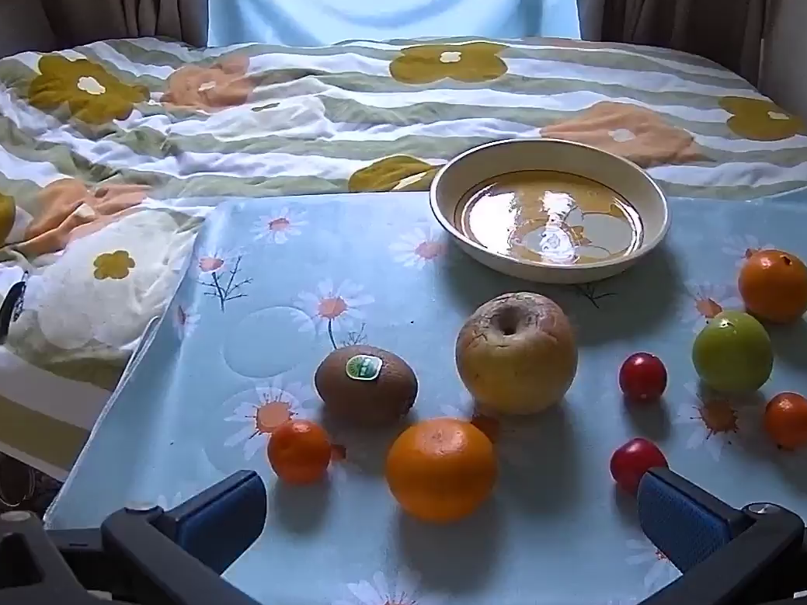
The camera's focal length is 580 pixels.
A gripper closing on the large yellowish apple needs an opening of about 7 cm.
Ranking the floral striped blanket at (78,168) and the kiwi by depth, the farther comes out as the floral striped blanket.
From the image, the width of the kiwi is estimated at 6 cm.
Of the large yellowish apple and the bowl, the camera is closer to the large yellowish apple.
